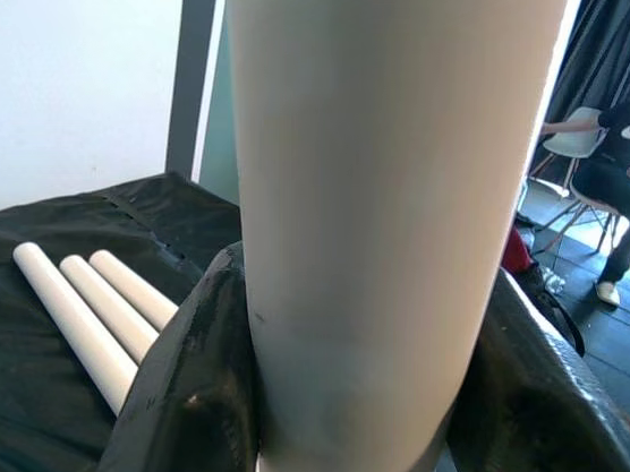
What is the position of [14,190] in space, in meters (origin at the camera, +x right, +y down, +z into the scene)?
(-0.414, -0.062, 0.608)

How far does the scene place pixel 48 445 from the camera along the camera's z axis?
1.022 ft

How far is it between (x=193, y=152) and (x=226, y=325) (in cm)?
88.0

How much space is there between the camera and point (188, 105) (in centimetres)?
83.1

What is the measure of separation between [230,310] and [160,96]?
786mm

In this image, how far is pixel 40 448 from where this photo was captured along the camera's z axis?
308mm

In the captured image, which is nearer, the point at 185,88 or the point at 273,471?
the point at 273,471

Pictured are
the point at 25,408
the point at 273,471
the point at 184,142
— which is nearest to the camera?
the point at 273,471

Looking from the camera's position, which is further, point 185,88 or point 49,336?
point 185,88

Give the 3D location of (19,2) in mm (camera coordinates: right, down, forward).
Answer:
(-348, -275, 522)

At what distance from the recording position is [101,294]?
43.3 centimetres

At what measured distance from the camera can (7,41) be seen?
526mm

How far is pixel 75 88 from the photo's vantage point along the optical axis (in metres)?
0.625

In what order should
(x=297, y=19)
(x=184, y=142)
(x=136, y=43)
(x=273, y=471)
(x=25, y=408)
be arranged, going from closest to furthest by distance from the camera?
(x=297, y=19)
(x=273, y=471)
(x=25, y=408)
(x=136, y=43)
(x=184, y=142)

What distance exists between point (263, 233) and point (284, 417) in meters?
0.028

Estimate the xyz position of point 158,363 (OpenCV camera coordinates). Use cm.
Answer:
(-2.1, 1.7, 6.0)

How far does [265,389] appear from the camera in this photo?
65 mm

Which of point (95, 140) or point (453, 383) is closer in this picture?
point (453, 383)

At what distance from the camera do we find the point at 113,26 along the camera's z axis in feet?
2.082

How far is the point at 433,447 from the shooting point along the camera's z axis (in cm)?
6.8

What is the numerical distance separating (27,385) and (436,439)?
0.386m

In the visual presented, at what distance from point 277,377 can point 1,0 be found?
25.06 inches

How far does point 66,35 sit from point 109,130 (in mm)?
157
